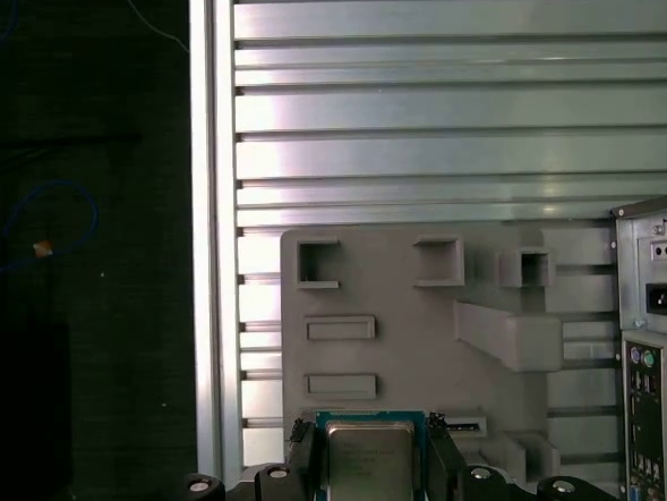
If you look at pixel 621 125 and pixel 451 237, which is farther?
pixel 621 125

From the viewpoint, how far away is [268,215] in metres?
0.379

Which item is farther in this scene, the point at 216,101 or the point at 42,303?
the point at 42,303

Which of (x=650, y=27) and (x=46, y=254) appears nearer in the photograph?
(x=650, y=27)

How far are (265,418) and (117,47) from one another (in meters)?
1.264

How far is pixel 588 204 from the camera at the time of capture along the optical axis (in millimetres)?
375

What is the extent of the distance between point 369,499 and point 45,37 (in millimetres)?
1547

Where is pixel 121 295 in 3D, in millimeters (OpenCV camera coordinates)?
(-578, 122, 1228)

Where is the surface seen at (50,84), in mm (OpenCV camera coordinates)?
(-786, -461, 1265)

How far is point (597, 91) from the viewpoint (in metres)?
0.381

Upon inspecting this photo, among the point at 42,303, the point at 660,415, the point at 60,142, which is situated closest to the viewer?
the point at 660,415

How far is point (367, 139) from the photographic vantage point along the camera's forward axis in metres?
0.381

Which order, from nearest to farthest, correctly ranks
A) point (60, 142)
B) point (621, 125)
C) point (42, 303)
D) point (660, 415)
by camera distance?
point (660, 415) → point (621, 125) → point (60, 142) → point (42, 303)

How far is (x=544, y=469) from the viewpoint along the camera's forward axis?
12.97 inches

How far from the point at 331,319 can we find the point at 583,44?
0.320m

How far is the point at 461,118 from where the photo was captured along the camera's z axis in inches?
15.00

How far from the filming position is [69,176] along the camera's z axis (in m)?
1.250

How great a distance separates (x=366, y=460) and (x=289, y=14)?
1.209 ft

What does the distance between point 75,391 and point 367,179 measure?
1193 millimetres

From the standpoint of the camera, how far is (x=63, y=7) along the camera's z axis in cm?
127.8

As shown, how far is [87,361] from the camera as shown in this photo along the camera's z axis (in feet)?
3.993

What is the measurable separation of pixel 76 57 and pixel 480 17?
126.6 cm

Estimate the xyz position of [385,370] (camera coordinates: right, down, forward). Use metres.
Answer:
(0.043, 0.098, 0.363)
